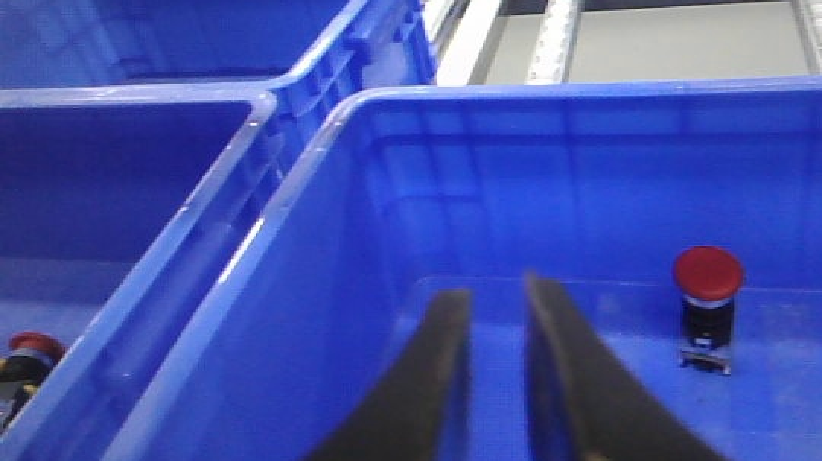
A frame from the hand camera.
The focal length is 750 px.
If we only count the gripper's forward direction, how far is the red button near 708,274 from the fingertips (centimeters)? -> 27.4cm
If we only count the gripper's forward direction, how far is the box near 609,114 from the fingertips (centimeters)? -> 32.7cm
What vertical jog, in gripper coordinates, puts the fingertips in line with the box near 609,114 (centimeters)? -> down by 7.5cm
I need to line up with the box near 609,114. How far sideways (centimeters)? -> right by 7.1cm
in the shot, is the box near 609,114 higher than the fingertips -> yes
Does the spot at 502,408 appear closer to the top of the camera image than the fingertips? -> no
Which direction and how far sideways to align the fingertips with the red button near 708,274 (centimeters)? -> right by 12.3cm
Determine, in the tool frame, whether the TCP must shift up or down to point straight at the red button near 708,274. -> down
